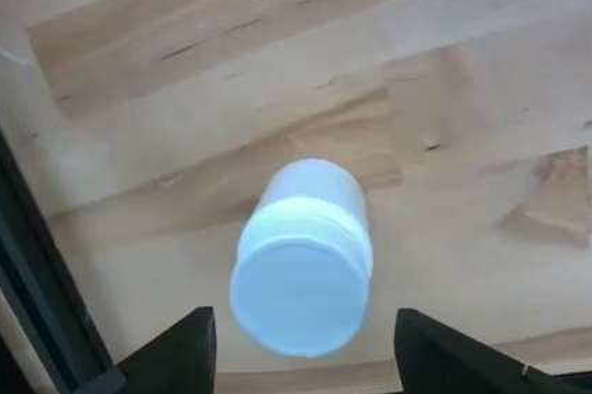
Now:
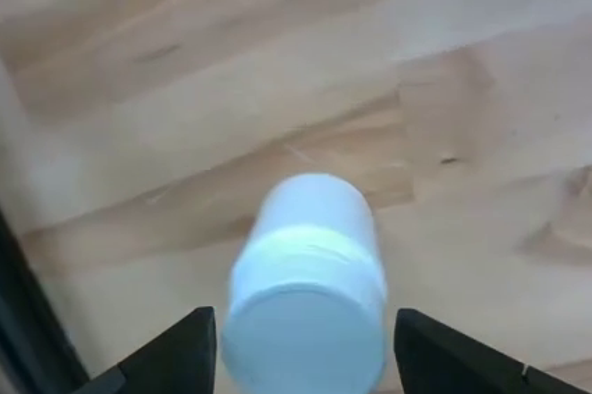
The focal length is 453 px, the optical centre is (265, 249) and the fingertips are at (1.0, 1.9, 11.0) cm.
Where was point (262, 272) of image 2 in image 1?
[266, 231]
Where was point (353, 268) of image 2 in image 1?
[344, 234]
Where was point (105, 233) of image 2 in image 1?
[125, 213]
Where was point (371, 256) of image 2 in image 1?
[361, 228]
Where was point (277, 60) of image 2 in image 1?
[281, 58]
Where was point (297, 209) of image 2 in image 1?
[296, 185]
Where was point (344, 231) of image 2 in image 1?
[339, 205]
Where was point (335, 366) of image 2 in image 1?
[326, 310]
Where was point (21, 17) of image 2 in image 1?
[55, 18]
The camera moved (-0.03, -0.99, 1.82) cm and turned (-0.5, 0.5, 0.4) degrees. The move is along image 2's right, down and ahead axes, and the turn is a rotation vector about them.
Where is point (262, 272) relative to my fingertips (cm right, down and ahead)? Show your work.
In image 1: (266, 231)
Lens distortion: small
Without the rotation = (266, 231) rotated by (0.5, -0.5, -0.4) degrees = (262, 227)
Shift in y = 227 - 272 = -45 px
Pixels from centre = 227 - 249 = -22 px
Depth = (focal length * move down - pixels from centre * move ahead) / shift = (453 * (-0.99) - (-22) * 1.82) / (-45) = (-448.47 - (-40.04)) / (-45) = -408.43 / (-45) = 9.1 cm
Right of the camera = (x - centre x) * depth / focal length = (262 - 265) * 9.1 / 453 = -0.1 cm
Down from the camera = (y - centre y) * depth / focal length = (272 - 249) * 9.1 / 453 = 0.5 cm
Offset = (right, down, depth) - fingertips = (-0.1, 0.5, 9.1) - (1.0, 1.9, 11.0) = (-1.1, -1.4, -1.9) cm
Between the fingers? no
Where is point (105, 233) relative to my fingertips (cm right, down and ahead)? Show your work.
In image 1: (125, 213)
Lens distortion: small
Without the rotation = (125, 213) rotated by (0.5, -0.5, -0.4) degrees = (120, 210)
Shift in y = 210 - 233 = -23 px
Pixels from centre = 210 - 249 = -39 px
Depth = (focal length * move down - pixels from centre * move ahead) / shift = (453 * (-0.99) - (-39) * 1.82) / (-23) = (-448.47 - (-70.98)) / (-23) = -377.49 / (-23) = 16.4 cm
Right of the camera = (x - centre x) * depth / focal length = (105 - 265) * 16.4 / 453 = -5.8 cm
Down from the camera = (y - centre y) * depth / focal length = (233 - 249) * 16.4 / 453 = -0.6 cm
Offset = (right, down, depth) - fingertips = (-5.8, -0.6, 16.4) - (1.0, 1.9, 11.0) = (-6.8, -2.5, 5.4) cm
Between the fingers? no
